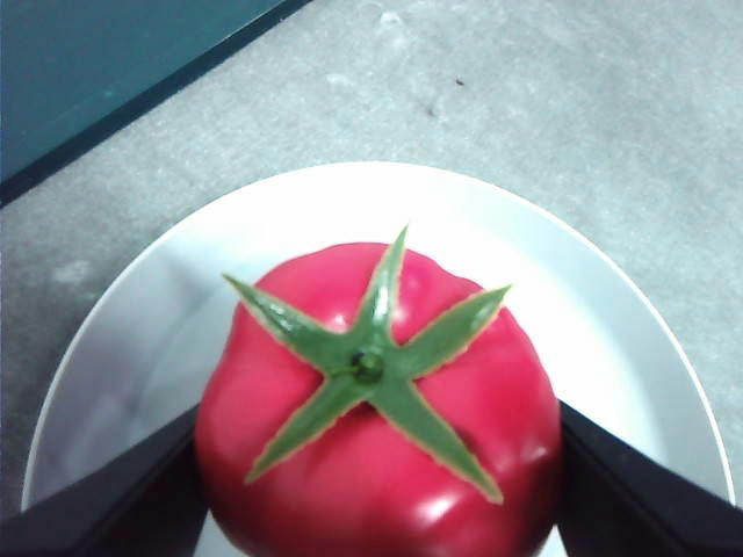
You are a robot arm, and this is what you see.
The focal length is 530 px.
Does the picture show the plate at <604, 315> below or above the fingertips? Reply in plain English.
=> The plate at <604, 315> appears above the fingertips in the picture.
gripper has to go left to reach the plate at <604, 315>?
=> no
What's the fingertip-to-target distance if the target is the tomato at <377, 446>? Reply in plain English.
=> The gap is 3.0 centimeters.
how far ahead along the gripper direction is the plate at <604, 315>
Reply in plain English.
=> Something like 6.0 centimeters.
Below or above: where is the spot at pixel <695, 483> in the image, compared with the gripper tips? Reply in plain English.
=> In the image, the spot at pixel <695, 483> is below the gripper tips.
